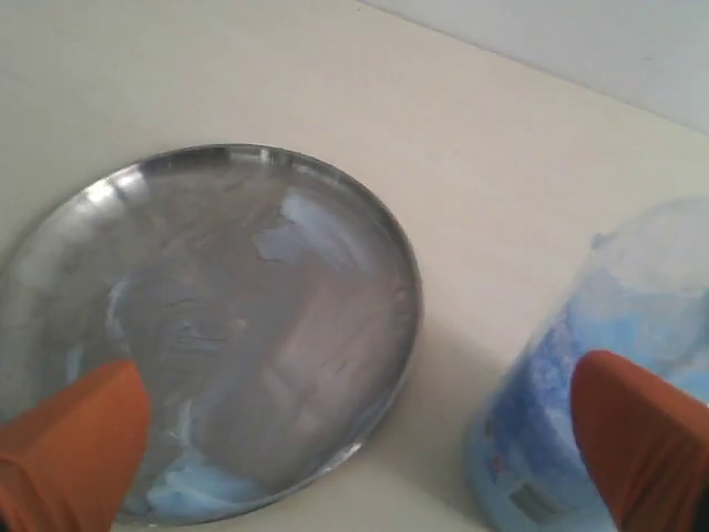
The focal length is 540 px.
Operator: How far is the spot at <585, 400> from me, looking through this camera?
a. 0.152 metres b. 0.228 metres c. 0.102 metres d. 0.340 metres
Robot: c.
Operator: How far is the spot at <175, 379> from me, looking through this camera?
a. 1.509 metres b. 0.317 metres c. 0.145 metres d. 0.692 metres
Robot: b.
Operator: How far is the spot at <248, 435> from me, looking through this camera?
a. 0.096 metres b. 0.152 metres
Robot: a.
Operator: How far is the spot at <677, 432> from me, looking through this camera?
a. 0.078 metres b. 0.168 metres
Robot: a.
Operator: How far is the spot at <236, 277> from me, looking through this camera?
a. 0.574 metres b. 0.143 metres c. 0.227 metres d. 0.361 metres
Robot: d.
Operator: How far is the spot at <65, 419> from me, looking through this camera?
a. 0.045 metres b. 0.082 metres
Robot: b.
